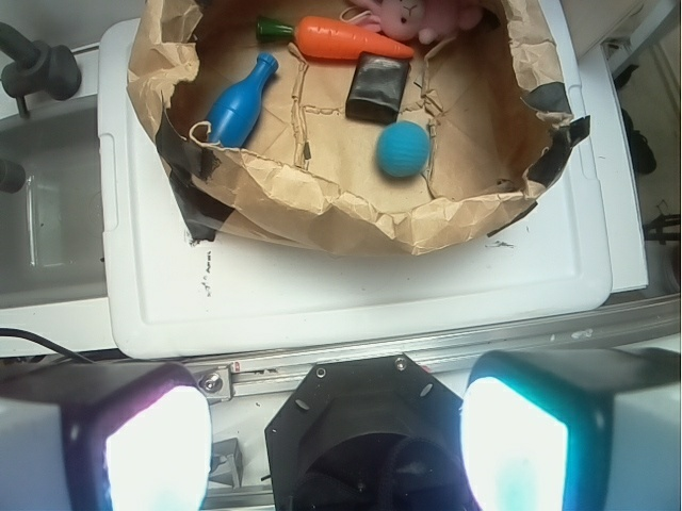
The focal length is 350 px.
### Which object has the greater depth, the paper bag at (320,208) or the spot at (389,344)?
spot at (389,344)

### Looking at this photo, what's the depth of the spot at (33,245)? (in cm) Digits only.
28.5

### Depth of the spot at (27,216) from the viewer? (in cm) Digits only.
28.7

